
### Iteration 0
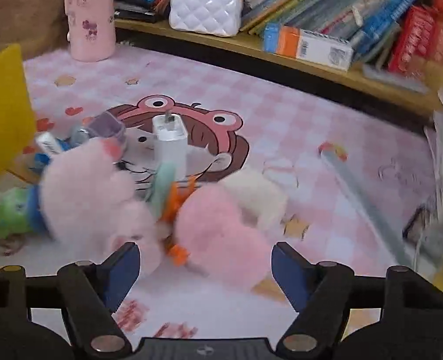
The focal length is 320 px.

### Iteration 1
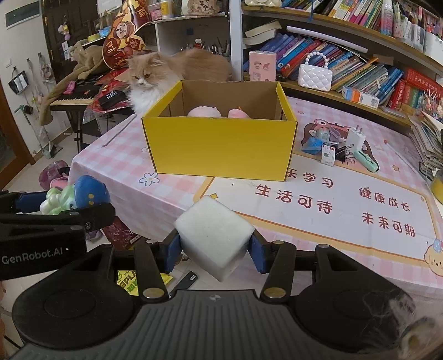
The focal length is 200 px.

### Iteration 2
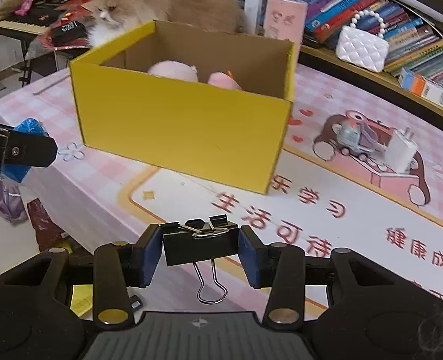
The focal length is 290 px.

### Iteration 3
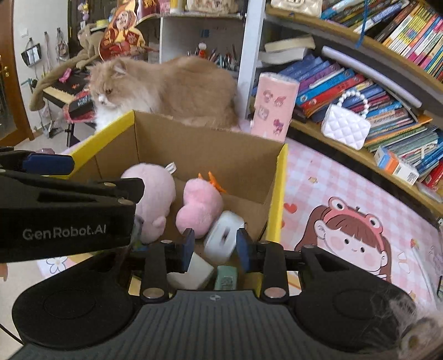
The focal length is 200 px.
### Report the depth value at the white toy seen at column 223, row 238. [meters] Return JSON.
{"answer_m": 0.233}

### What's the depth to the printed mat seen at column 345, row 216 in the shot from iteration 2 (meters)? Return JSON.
{"answer_m": 0.316}

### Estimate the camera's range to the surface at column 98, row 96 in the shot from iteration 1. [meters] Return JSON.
{"answer_m": 0.726}

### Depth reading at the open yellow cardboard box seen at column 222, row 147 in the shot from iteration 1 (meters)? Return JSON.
{"answer_m": 0.321}

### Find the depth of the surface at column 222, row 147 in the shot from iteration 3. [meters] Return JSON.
{"answer_m": 0.285}

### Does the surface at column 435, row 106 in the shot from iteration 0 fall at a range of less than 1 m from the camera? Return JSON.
{"answer": true}

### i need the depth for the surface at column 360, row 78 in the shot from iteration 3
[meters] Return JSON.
{"answer_m": 0.386}

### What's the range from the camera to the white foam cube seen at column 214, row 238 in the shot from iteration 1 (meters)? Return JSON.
{"answer_m": 0.125}

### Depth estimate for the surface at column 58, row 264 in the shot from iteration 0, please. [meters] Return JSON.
{"answer_m": 0.232}

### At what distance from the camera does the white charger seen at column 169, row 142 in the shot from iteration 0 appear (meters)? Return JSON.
{"answer_m": 0.286}

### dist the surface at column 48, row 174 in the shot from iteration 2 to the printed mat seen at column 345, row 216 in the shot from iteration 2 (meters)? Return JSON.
{"answer_m": 0.376}

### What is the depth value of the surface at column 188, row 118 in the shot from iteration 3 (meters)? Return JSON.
{"answer_m": 0.472}

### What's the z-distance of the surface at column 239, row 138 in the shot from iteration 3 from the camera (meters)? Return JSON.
{"answer_m": 0.269}

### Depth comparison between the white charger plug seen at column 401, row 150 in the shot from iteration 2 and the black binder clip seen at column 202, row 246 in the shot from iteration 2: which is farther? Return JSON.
{"answer": "white charger plug"}

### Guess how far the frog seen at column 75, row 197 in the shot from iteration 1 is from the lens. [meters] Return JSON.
{"answer_m": 0.133}

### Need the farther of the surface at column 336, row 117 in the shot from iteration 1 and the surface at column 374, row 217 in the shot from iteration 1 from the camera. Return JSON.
{"answer": "surface at column 336, row 117 in the shot from iteration 1"}

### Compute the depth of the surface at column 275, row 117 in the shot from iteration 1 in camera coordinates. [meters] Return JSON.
{"answer_m": 0.465}

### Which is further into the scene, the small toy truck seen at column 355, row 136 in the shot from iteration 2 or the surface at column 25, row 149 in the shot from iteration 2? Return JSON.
{"answer": "small toy truck seen at column 355, row 136 in the shot from iteration 2"}

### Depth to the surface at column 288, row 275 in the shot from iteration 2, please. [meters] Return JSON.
{"answer_m": 0.079}

